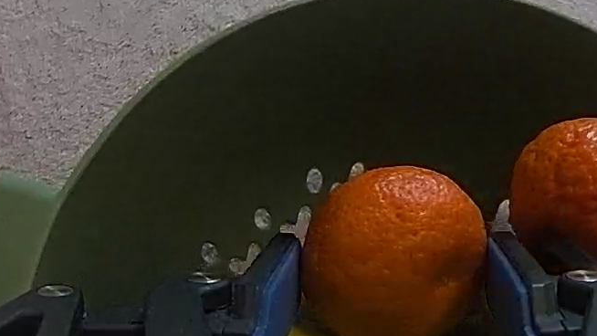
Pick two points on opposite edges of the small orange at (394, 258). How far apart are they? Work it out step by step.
True span ≈ 3.8 cm
Endpoints: (305, 244), (480, 273)
Span in the image = √((480 - 305)² + (273 - 244)²) = 177 px
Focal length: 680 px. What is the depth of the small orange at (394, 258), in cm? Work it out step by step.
Distance = focal length · true span / span in the image = 680 · 3.8 / 177 = 14.6 cm
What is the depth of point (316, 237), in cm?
14.4
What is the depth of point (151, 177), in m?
0.152
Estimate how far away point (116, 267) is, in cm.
14.4
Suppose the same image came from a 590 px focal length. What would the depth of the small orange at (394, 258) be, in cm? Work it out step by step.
Distance = focal length · true span / span in the image = 590 · 3.8 / 177 = 12.7 cm
